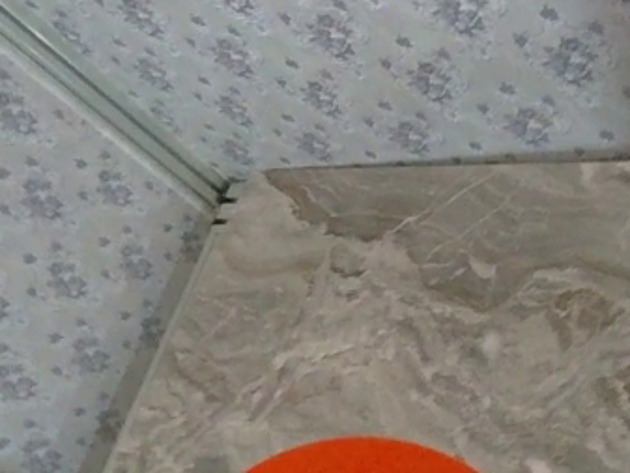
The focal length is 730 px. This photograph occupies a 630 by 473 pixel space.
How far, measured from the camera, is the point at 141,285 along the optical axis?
2.791 feet

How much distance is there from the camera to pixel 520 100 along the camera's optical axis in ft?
1.878

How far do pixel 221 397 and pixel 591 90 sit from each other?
0.418 m

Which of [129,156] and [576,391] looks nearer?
[576,391]

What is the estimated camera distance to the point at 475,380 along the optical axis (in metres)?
0.538

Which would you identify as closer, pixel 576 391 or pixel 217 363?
pixel 576 391

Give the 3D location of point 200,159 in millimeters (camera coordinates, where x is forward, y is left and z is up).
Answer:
(873, 133, 88)

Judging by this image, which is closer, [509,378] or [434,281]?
[509,378]

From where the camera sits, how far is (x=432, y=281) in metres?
0.612

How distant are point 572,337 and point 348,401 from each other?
0.190 m

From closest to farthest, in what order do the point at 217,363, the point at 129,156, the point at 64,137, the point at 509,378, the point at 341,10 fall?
the point at 509,378 < the point at 341,10 < the point at 217,363 < the point at 64,137 < the point at 129,156

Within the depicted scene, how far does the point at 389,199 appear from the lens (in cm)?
69.6

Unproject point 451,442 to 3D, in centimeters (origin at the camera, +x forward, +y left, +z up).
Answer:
(52.1, -10.0, -15.1)

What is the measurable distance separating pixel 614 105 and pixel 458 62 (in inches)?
4.69

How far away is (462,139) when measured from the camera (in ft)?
2.117

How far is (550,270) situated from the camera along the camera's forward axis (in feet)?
1.807

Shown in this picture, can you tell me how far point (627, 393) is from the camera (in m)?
0.466

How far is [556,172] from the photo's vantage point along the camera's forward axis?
23.54 inches

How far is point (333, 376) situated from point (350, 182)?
21.4 cm

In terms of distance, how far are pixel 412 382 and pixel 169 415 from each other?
271mm

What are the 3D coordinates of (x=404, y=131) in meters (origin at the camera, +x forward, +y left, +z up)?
(0.667, -0.082, 0.094)

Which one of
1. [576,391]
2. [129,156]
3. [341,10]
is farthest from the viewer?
[129,156]

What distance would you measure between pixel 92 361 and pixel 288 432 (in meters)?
0.290
